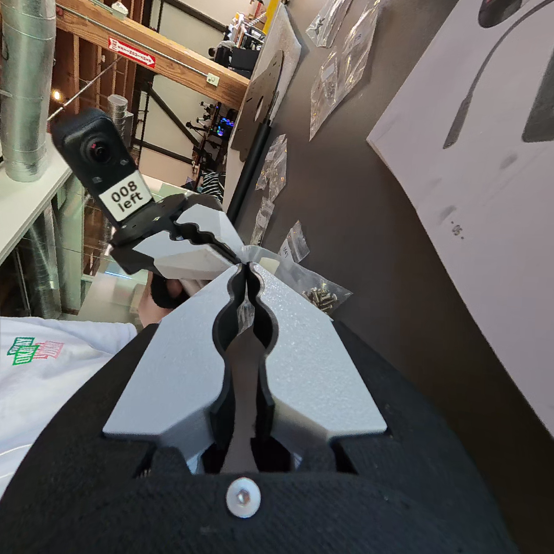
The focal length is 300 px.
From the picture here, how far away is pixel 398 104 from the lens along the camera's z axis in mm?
163

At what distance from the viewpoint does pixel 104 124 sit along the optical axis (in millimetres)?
210

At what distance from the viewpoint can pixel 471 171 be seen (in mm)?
103

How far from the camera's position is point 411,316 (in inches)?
4.56

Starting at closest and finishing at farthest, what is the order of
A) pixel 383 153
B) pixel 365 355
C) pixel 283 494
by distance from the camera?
1. pixel 283 494
2. pixel 365 355
3. pixel 383 153

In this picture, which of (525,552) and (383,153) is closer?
(525,552)

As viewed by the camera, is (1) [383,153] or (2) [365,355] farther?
(1) [383,153]

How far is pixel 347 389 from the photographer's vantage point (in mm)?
74

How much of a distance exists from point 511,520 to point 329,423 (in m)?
0.050

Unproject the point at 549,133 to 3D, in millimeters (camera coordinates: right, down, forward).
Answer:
(67, -35, 83)

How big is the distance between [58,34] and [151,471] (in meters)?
6.421

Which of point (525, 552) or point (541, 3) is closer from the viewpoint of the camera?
point (525, 552)

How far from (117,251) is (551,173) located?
0.782 feet

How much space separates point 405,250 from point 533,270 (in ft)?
0.189

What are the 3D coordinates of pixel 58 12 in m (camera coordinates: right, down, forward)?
(-2.066, -2.471, 2.728)

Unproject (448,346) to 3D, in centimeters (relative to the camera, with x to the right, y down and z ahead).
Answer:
(5.4, 2.3, 10.0)

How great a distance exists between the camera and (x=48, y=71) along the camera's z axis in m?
2.477

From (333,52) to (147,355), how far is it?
0.278 meters

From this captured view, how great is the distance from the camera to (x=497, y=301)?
0.250 ft

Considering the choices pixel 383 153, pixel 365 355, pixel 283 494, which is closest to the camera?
pixel 283 494

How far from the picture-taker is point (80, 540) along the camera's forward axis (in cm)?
4.0

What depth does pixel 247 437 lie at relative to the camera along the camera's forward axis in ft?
0.694
